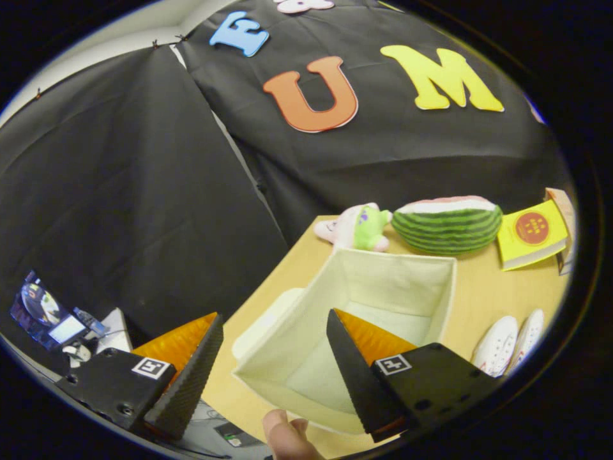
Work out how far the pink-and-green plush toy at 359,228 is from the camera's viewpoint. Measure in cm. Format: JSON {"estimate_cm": 48.1}
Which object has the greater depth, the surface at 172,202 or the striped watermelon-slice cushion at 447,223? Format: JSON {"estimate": "surface at 172,202"}
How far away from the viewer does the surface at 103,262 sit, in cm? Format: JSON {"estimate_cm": 50.7}
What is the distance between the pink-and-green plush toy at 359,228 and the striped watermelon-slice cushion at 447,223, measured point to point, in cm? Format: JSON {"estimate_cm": 21.4}
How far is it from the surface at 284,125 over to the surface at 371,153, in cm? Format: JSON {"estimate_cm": 33.1}
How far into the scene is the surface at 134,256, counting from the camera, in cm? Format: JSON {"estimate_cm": 60.9}
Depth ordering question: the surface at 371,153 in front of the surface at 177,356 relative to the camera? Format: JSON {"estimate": false}
